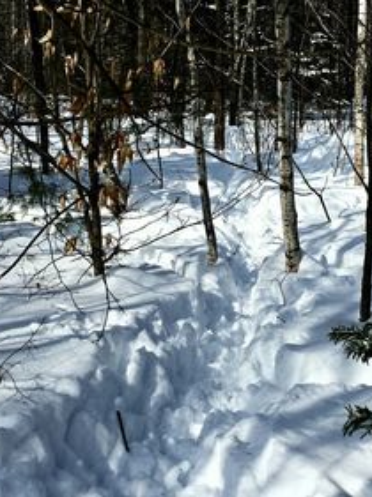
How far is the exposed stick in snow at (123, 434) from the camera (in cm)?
409.4
